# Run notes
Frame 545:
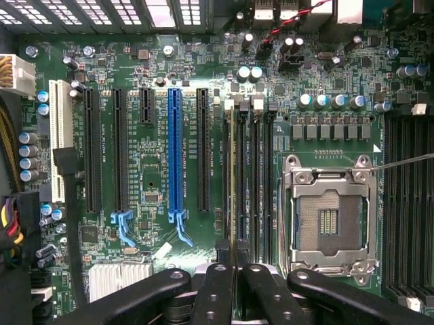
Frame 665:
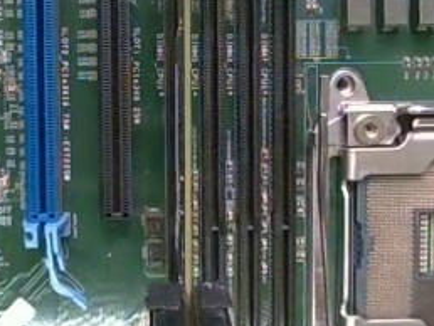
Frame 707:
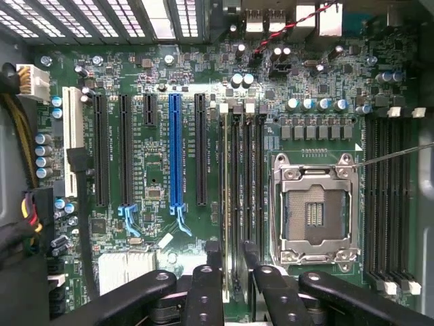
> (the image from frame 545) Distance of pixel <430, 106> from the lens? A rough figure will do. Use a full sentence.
The camera is separated from pixel <430, 106> by 7 inches.
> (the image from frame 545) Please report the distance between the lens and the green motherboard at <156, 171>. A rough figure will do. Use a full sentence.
The green motherboard at <156, 171> has a depth from the camera of 8 inches.
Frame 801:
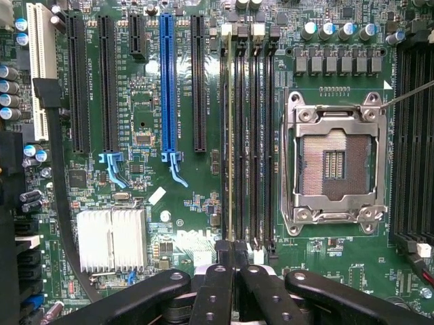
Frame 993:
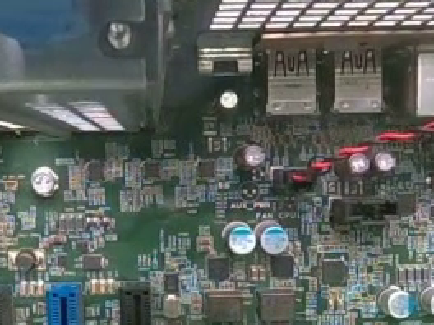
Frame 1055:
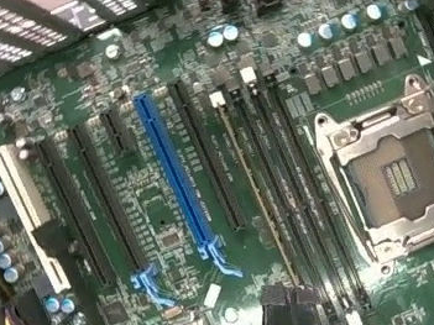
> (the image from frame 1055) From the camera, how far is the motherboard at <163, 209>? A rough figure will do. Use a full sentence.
Along the camera's viewing axis, the motherboard at <163, 209> is 11 inches out.
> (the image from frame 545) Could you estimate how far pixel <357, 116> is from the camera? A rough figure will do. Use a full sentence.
From where the picture was taken, pixel <357, 116> is about 8 inches away.
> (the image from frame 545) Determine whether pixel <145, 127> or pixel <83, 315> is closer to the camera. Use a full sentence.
Out of pixel <145, 127> and pixel <83, 315>, closest to the camera is pixel <83, 315>.
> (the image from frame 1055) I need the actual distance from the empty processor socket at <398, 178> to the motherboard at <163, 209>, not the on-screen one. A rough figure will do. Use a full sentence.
Measured point to point, the empty processor socket at <398, 178> and the motherboard at <163, 209> are 5 inches apart.
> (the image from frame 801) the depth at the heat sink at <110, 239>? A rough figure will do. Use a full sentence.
The heat sink at <110, 239> has a depth from the camera of 7 inches.
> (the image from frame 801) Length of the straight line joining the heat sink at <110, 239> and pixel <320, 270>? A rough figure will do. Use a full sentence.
distance from the heat sink at <110, 239> to pixel <320, 270> is roughly 6 inches
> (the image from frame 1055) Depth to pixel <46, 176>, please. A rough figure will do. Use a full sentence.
Looking through the camera, pixel <46, 176> is about 11 inches away.
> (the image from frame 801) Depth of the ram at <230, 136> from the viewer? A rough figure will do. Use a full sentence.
Seen from the camera, the ram at <230, 136> lies at a depth of 7 inches.
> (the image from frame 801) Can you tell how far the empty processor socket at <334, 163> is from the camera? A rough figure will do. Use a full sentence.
The camera is separated from the empty processor socket at <334, 163> by 7 inches.
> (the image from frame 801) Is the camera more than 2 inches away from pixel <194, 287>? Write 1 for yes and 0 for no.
1
